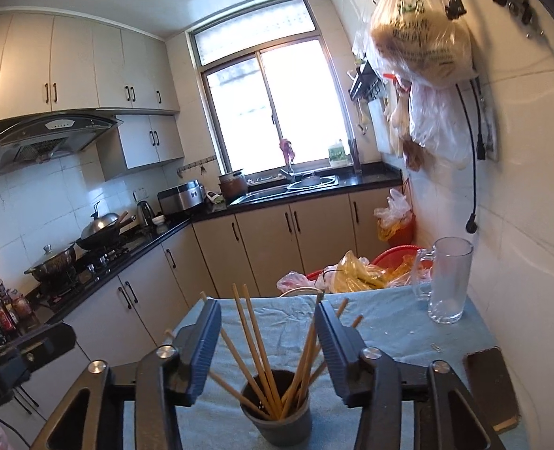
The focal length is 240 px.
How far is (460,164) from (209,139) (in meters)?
1.955

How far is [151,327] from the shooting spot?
1118mm

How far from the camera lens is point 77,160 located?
124.2 cm

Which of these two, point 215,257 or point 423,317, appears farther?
point 215,257

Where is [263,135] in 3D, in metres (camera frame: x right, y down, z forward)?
(-0.114, -0.775, 2.007)

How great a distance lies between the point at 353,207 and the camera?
54.48 inches

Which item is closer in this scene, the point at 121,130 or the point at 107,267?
the point at 107,267

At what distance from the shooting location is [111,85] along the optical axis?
1.140m

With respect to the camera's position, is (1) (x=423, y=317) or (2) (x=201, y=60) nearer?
(1) (x=423, y=317)

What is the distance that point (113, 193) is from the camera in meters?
1.576

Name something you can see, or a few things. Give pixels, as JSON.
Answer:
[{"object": "phone", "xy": [491, 389]}, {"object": "glass mug", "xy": [446, 281]}]

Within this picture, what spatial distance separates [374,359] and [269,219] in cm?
146.5

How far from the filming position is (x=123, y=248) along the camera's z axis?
128.5 cm

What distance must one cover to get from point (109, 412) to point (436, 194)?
1016 millimetres

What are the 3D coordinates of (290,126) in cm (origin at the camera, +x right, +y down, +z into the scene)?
(11.4, -82.6, 192.3)

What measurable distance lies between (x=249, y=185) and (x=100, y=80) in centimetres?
149.1

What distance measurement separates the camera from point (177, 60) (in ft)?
5.847

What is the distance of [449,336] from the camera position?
0.323 m
